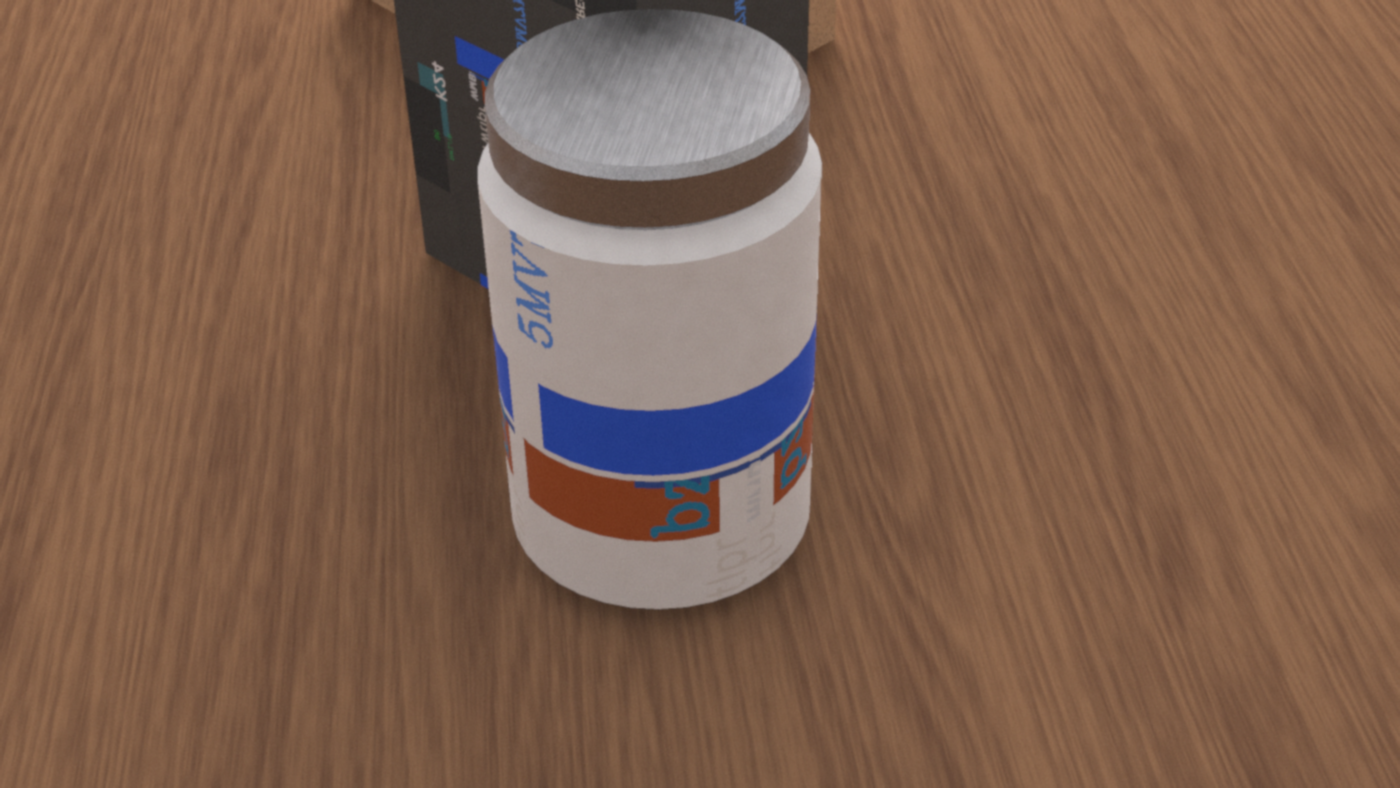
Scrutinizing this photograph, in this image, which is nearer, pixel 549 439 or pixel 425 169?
pixel 549 439

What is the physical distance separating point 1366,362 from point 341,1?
0.375 m

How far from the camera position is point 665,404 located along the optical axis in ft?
1.310

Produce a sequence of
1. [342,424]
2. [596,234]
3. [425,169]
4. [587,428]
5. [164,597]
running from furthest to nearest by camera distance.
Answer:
[425,169]
[342,424]
[164,597]
[587,428]
[596,234]

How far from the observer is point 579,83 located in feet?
1.285

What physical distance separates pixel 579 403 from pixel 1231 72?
327 mm

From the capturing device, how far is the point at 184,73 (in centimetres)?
64.2

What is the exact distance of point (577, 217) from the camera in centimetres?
37.6

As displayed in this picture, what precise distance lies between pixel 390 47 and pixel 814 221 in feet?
0.978

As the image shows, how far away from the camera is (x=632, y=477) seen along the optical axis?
41.3cm

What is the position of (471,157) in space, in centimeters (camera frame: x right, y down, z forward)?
(-6.2, -6.4, 51.7)

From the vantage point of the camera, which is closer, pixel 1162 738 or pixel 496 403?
pixel 1162 738

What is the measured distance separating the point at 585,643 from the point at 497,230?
0.340 feet

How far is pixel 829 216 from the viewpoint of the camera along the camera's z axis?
57.2 cm

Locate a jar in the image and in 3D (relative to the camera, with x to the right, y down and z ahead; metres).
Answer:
(653, 301), at (-0.009, -0.019, 0.382)

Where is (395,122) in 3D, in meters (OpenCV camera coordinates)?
(-0.099, -0.088, 0.616)

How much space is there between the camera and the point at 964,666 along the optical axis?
0.432m

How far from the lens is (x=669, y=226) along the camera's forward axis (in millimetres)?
374
